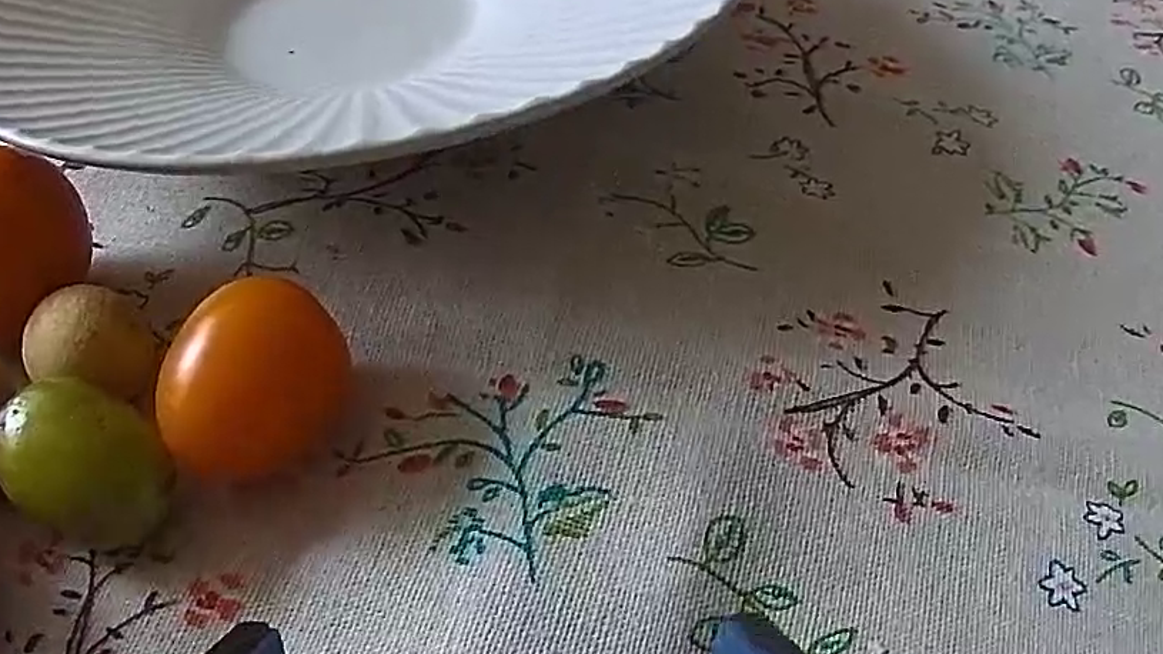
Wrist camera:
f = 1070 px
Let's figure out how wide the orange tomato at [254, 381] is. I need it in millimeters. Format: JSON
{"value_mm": 36}
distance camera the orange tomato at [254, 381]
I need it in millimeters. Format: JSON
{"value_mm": 171}
